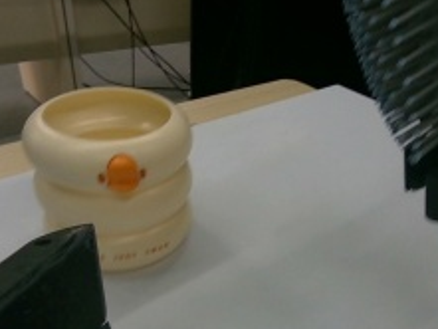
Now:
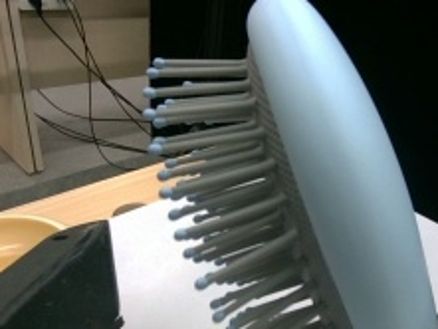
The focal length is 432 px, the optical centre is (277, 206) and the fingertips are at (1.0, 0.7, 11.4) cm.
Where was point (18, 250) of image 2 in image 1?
[129, 122]
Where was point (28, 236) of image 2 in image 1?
[132, 111]
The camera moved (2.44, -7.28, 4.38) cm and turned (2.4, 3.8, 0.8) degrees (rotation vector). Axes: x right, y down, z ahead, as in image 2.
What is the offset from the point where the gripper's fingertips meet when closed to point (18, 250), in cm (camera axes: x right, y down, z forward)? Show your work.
Match in image 1: (129, 122)
Lens distortion: small
Corrected for the turn = (129, 122) rotated by (-2.4, -3.8, -0.8) degrees = (96, 141)
Disparity in y = 141 - 250 = -109 px
Pixels from centre = 141 - 206 = -65 px
Depth = (focal length * move down - pixels from centre * move ahead) / disparity = (432 * (-7.28) - (-65) * 4.38) / (-109) = (-3144.96 - (-284.7)) / (-109) = -2860.26 / (-109) = 26.2 cm
Right of the camera ≈ -15.9 cm
Down from the camera ≈ 2.7 cm
Offset = (right, down, depth) - fingertips = (-15.9, 2.7, 26.2) - (1.0, 0.7, 11.4) = (-16.9, 2.0, 14.8) cm
Between the fingers? no
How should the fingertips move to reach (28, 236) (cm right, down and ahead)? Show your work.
Match in image 1: (132, 111)
Lens distortion: small
Corrected for the turn = (132, 111) rotated by (-2.4, -3.8, -0.8) degrees = (99, 130)
Disparity in y = 130 - 236 = -106 px
Pixels from centre = 130 - 206 = -76 px
Depth = (focal length * move down - pixels from centre * move ahead) / disparity = (432 * (-7.28) - (-76) * 4.38) / (-106) = (-3144.96 - (-332.88)) / (-106) = -2812.08 / (-106) = 26.5 cm
Right of the camera = (x - centre x) * depth / focal length = (28 - 277) * 26.5 / 432 = -15.3 cm
Down from the camera = (y - centre y) * depth / focal length = (236 - 206) * 26.5 / 432 = 1.8 cm
Offset = (right, down, depth) - fingertips = (-15.3, 1.8, 26.5) - (1.0, 0.7, 11.4) = (-16.3, 1.1, 15.1) cm
Between the fingers? no
